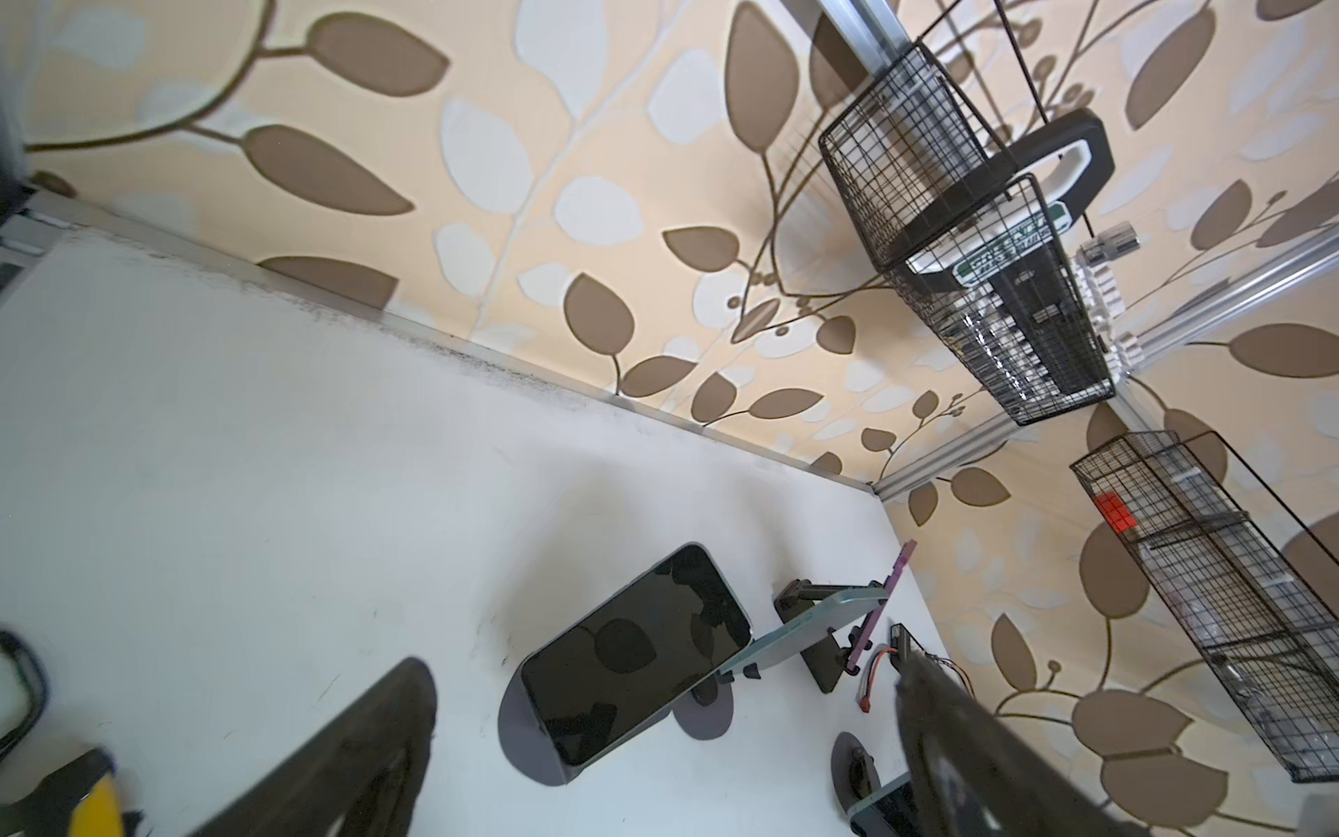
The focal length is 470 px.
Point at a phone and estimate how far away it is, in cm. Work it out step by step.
Location: (611, 675)
Edges: (542, 724), (729, 588)
Span in pixels = √((729 - 542)² + (724 - 588)²) = 231 px
Real span ≈ 14.5 cm
Distance from the camera = focal length × real span / span in pixels = 470 × 14.5 / 231 = 29.5 cm
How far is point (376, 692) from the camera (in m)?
0.081
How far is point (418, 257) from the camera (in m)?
0.428
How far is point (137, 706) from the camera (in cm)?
23.6
